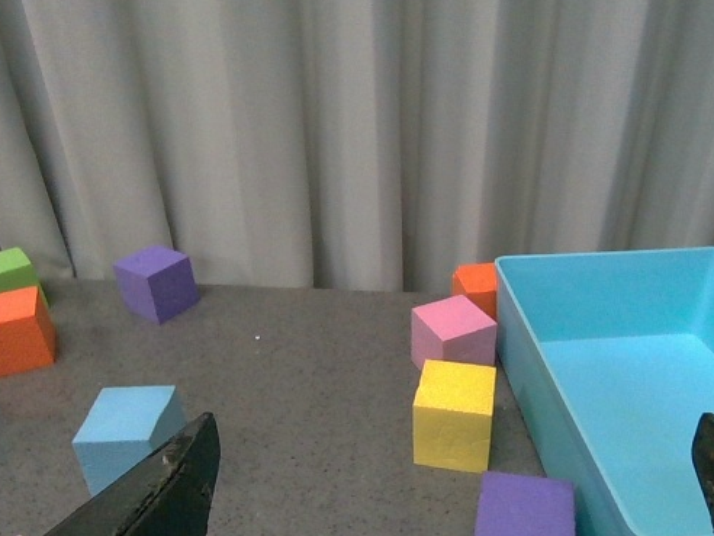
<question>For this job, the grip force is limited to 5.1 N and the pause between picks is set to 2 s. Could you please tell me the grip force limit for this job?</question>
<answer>5.1 N</answer>
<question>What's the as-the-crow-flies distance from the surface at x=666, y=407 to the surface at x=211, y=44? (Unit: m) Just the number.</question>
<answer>0.553</answer>
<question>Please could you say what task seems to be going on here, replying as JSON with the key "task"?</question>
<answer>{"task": "probably picking up coloured blocks and placing them in the blue bin"}</answer>
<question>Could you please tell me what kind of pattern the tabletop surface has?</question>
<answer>Fine speckles</answer>
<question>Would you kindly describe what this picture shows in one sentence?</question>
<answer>Several colourful blocks sit on a dark grey surface beside an open blue bin, with a grey curtain behind and dark gripper fingers at the edges.</answer>
